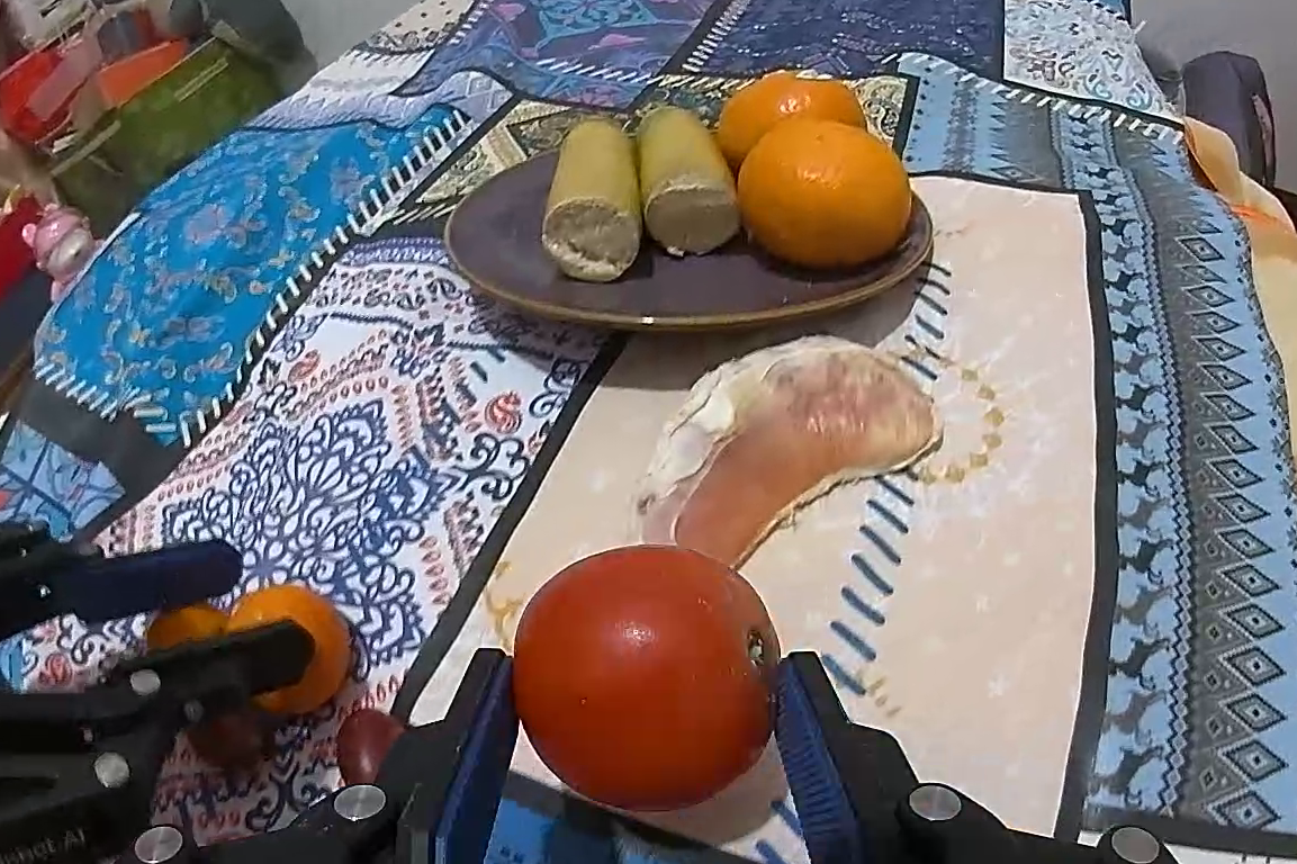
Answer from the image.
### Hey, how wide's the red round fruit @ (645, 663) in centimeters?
About 4.2 cm

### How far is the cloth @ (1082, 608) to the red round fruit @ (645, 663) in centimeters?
About 13.1 cm

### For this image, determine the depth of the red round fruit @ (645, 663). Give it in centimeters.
About 10.0 cm

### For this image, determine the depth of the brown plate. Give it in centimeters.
About 26.3 cm

